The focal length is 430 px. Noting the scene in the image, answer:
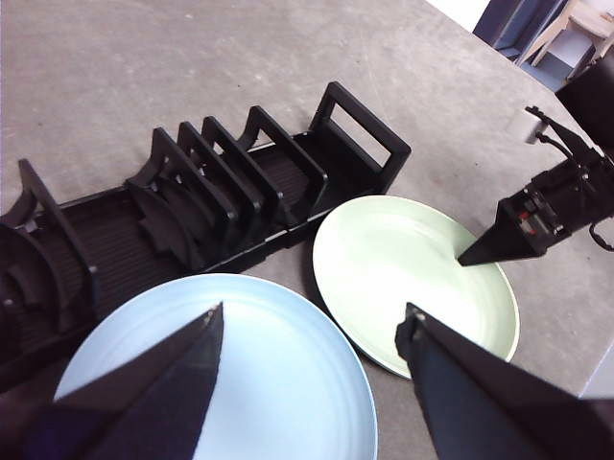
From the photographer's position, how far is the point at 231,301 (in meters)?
0.343

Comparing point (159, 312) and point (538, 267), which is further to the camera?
point (538, 267)

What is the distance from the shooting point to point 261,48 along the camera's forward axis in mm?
635

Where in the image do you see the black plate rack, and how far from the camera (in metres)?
[222, 192], 0.346 metres

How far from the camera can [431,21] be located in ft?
2.959

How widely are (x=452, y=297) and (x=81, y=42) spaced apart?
1.686 ft

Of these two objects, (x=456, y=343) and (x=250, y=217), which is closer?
(x=456, y=343)

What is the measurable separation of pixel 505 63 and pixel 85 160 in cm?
79.8

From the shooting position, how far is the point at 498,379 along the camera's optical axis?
0.074 metres

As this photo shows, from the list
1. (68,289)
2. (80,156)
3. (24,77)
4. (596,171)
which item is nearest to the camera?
(68,289)

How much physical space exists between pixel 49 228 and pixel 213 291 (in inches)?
5.05

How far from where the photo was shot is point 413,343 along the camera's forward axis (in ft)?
0.338

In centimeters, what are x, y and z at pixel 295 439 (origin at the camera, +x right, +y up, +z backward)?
(-1.3, -14.3, -29.9)

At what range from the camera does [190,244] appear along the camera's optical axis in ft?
1.158

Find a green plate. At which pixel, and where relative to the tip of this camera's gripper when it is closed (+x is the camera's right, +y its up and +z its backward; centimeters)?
[403,259], offset (9.1, -0.2, -31.1)

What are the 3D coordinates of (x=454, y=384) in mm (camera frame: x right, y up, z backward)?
(26, -28, -80)

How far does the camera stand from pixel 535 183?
39.8 centimetres

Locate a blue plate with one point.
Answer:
[259,374]

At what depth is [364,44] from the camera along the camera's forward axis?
0.742 m

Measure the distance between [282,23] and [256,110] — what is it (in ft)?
1.216
